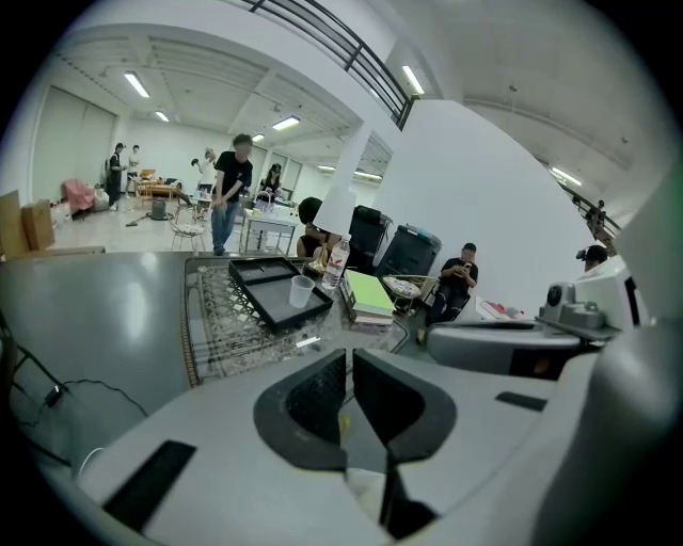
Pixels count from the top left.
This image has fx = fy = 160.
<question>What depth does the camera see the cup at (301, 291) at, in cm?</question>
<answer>43 cm</answer>
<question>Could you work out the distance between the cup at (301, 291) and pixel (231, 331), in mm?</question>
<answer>203 mm</answer>
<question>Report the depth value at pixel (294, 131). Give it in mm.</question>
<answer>3432 mm</answer>
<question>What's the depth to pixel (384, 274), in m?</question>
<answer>2.09 m</answer>
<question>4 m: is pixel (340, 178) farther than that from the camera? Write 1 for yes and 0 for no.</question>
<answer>0</answer>
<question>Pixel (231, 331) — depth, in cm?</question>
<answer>31 cm</answer>
